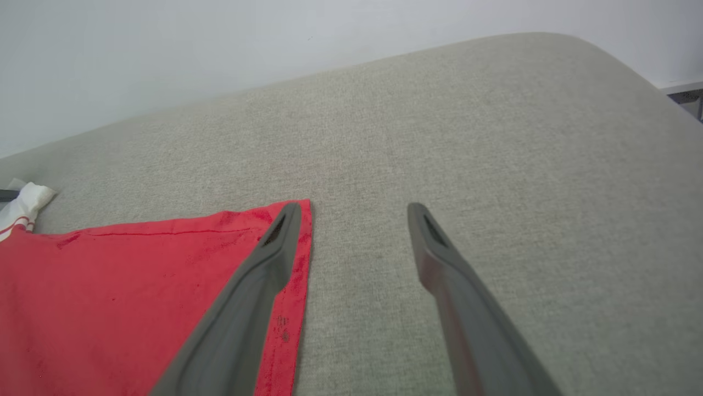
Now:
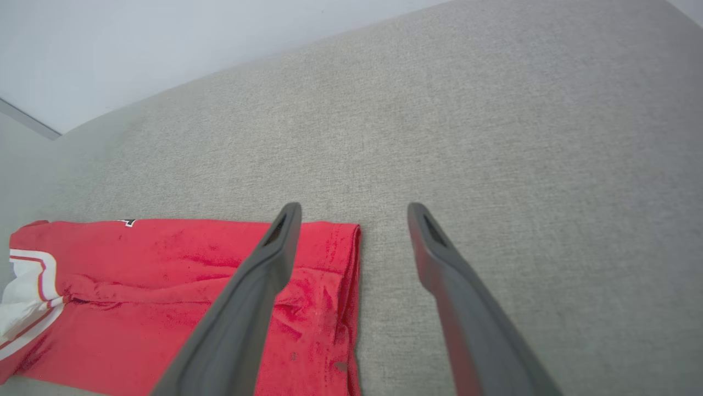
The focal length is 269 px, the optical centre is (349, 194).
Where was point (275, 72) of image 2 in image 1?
[209, 121]
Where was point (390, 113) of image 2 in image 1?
[344, 185]
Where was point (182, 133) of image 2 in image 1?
[81, 196]
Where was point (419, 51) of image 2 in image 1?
[377, 108]
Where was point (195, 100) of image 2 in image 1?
[108, 150]
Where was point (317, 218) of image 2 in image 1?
hidden
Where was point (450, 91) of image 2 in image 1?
[415, 160]
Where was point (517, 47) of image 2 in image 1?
[485, 110]
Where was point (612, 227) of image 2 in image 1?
[631, 362]
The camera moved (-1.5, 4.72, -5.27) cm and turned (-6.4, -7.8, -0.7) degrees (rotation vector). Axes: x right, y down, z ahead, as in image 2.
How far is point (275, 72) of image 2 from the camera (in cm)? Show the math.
In image 1: (209, 121)
Lens distortion: small
Without the rotation = (209, 121) rotated by (6.4, 7.8, 0.7) degrees = (250, 92)
Parallax in x = 250 − 275 = -25 px
Pixels from centre = 250 − 349 = -99 px
Depth = (focal length × move right − pixels from centre × move ahead) ÷ parallax = (269 × (-1.5) − (-99) × (-5.27)) ÷ (-25) = (-403.5 − 521.73) ÷ (-25) = -925.23 ÷ (-25) = 37.0 cm
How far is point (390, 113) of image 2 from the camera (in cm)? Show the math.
In image 1: (344, 185)
Lens distortion: small
Without the rotation = (344, 185) rotated by (6.4, 7.8, 0.7) degrees = (381, 155)
Parallax in y = 155 − 113 = 42 px
Pixels from centre = 155 − 194 = -39 px
Depth = (focal length × move down − pixels from centre × move ahead) ÷ parallax = (269 × 4.72 − (-39) × (-5.27)) ÷ 42 = (1269.68 − 205.53) ÷ 42 = 1064.15 ÷ 42 = 25.3 cm
